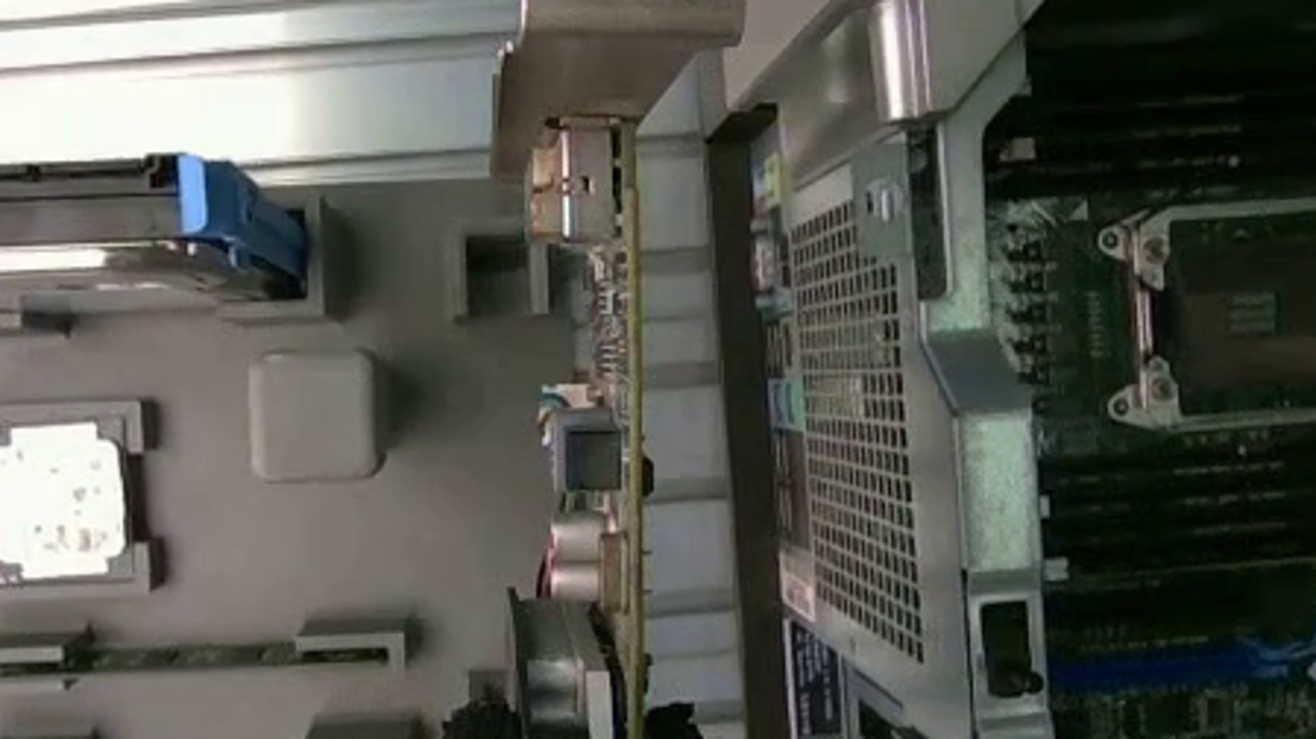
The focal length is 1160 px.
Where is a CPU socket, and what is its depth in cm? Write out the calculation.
Location: (1255, 294)
Edges: (1238, 203), (1251, 423)
Apparent size = √((1251 − 1238)² + (423 − 203)²) = 220 px
Actual size ≈ 7.5 cm
Distance from the camera = focal length × actual size ÷ apparent size = 1160 × 7.5 ÷ 220 = 39.5 cm
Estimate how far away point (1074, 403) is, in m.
0.389
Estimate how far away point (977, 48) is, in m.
0.239
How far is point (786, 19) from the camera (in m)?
0.281
